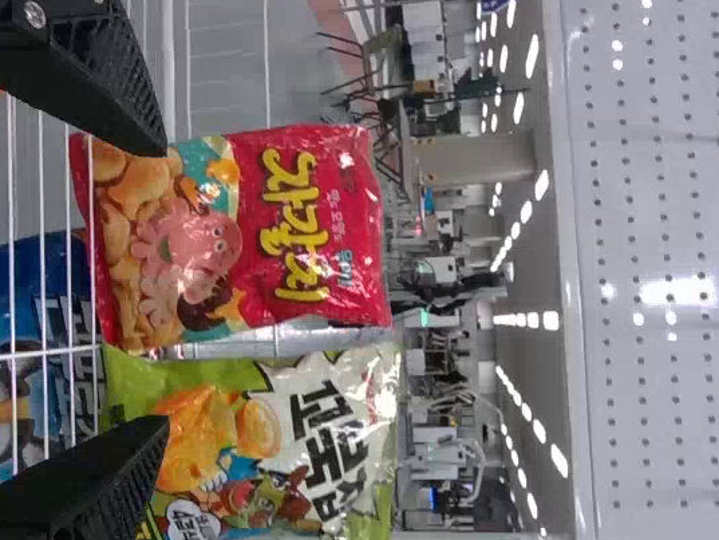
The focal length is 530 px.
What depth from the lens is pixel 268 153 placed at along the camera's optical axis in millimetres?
430

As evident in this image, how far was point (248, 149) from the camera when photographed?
1.403ft

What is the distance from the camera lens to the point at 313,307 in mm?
424

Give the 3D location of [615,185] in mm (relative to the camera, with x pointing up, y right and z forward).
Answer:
(68, 205, 417)

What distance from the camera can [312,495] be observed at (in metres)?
0.393

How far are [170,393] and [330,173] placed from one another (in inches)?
8.29

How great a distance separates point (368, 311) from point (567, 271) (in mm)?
164

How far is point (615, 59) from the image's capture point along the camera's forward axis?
0.424 metres

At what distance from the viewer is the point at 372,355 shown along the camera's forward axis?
0.441 metres

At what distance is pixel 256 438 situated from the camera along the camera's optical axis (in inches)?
15.20

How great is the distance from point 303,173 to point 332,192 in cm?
2.8

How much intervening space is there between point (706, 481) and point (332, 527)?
0.293 metres

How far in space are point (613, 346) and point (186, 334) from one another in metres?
0.331

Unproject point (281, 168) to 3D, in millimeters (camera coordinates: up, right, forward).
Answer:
(82, -62, 430)

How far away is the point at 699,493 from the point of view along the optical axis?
0.393 m

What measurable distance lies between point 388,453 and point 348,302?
0.424 ft

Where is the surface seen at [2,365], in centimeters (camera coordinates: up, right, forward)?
(-7.5, -28.1, 41.9)

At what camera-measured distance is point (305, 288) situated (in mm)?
417
